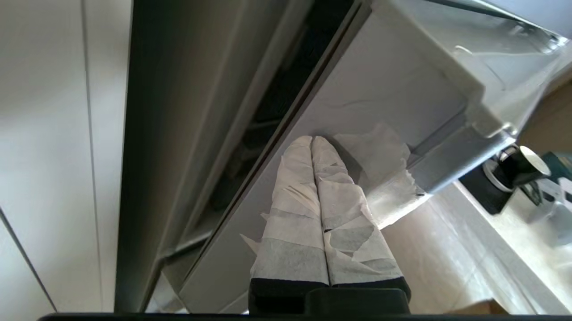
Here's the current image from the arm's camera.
Relative to the camera, the point at x=554, y=225 sits at a depth of 71.7 cm.
The depth at the point at x=553, y=238 is 69.6 cm.
From the lens, the point at x=478, y=191 is about 67.3 cm away.
In camera coordinates, the point at x=556, y=224 has a depth of 71.6 cm.
The point at x=461, y=188 is at a depth of 64.8 cm.
The point at x=548, y=213 appears at a camera distance of 71.7 cm.
